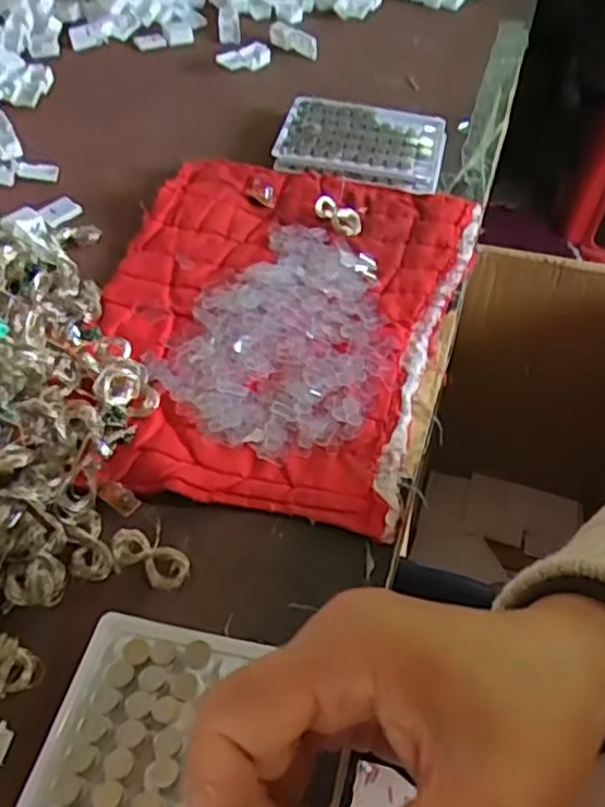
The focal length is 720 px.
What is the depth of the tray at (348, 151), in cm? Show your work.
Edges: (279, 130), (442, 159)
True size ≈ 13.6 cm
Size in pixels = √((442 - 279)² + (159 - 130)²) = 166 px
Depth = focal length · true size / size in pixels = 720 · 13.6 / 166 = 59.0 cm
